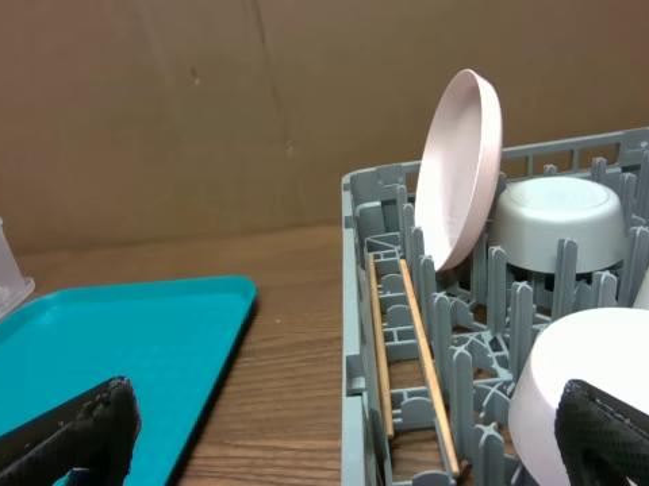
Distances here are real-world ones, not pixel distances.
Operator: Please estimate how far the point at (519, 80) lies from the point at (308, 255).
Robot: 34.3 cm.
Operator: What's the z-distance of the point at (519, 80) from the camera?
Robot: 52.9 cm.
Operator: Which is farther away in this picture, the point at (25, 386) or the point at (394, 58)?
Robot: The point at (394, 58).
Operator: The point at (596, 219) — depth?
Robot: 33.1 cm.
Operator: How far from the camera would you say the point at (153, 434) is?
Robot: 33.8 cm.
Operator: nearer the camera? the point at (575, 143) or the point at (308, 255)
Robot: The point at (575, 143).
